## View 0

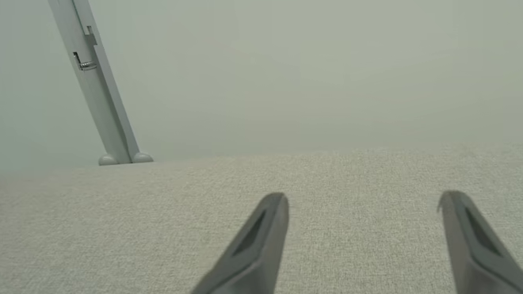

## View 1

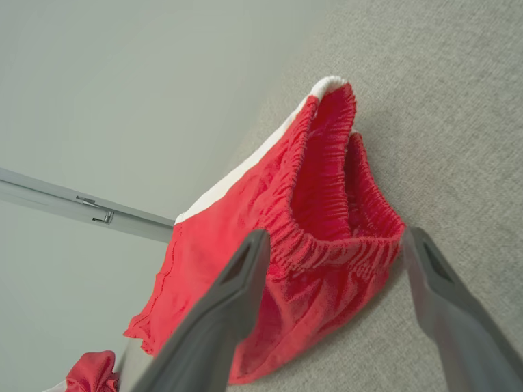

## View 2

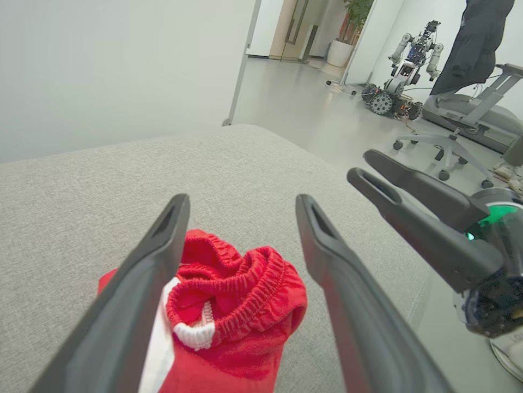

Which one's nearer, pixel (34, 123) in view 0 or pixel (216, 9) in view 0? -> Pixel (216, 9) in view 0.
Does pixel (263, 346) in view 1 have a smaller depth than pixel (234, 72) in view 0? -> Yes.
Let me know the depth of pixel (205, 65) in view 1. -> Roughly 64.2cm.
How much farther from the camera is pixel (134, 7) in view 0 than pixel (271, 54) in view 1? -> 10.2cm.
